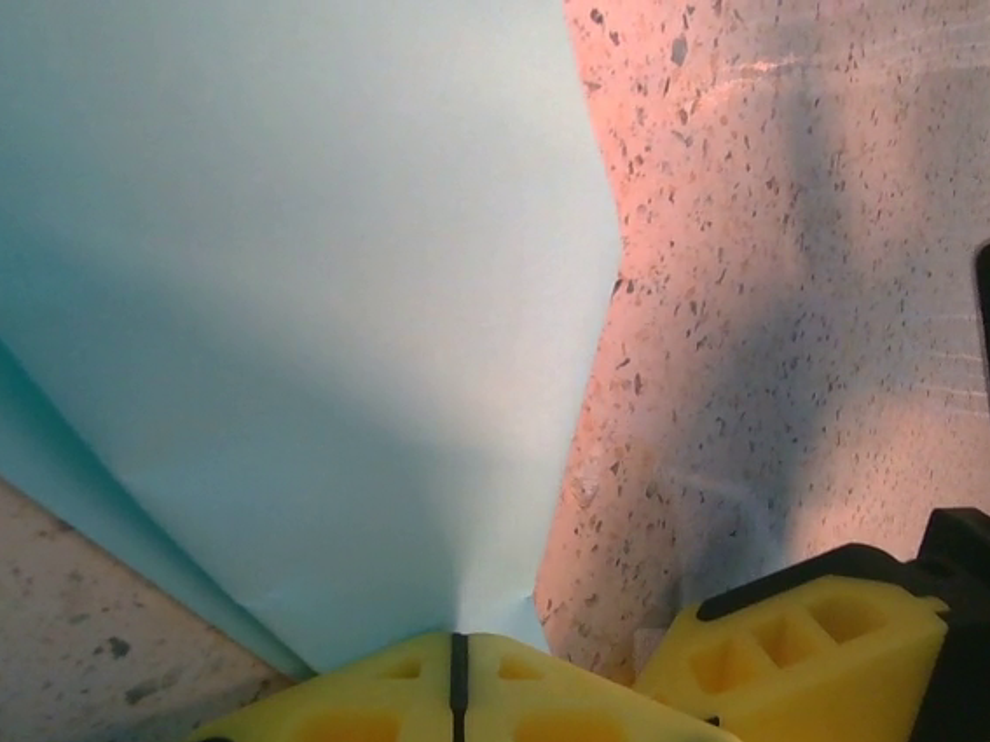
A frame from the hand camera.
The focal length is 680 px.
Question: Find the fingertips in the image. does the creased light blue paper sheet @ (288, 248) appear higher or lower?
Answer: higher

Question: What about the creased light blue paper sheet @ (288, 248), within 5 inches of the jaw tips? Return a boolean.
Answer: true

